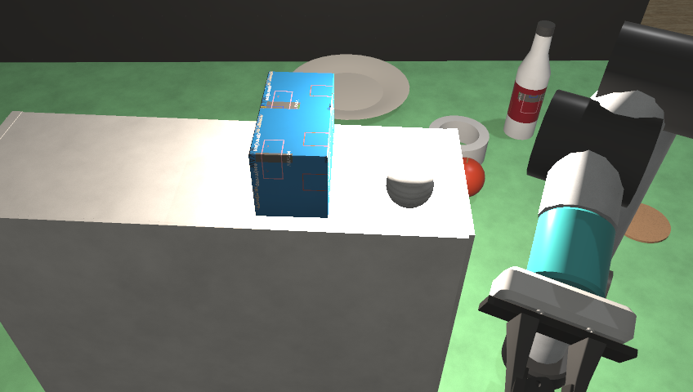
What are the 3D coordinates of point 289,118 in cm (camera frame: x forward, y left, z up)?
(51.3, 5.0, 6.9)

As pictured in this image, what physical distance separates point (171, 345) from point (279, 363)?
0.12 metres

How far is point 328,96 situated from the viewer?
0.54 metres

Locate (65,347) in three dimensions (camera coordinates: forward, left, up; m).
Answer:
(0.651, 0.313, -0.169)

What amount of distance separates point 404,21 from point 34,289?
111.4 centimetres

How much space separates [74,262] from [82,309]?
76 mm

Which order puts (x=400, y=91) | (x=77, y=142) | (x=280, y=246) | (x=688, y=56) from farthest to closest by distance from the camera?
(x=400, y=91) > (x=77, y=142) > (x=280, y=246) > (x=688, y=56)

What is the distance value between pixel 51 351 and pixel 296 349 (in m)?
0.28

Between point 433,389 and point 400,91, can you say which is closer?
point 433,389

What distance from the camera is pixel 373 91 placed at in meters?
1.28

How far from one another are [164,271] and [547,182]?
353 mm

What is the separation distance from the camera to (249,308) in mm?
587

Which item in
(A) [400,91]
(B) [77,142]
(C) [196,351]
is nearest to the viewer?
(B) [77,142]

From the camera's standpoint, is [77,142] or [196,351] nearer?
[77,142]

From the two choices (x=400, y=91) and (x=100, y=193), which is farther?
(x=400, y=91)

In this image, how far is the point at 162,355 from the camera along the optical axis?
0.65 m

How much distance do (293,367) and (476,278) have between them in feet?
1.17

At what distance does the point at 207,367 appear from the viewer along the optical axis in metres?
0.67

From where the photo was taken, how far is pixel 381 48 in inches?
58.99

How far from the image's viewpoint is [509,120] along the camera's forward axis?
1152 mm

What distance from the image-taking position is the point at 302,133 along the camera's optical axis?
1.628 feet

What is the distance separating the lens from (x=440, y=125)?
1.11 m

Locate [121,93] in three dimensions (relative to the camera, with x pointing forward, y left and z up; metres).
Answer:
(1.261, 0.486, 0.221)
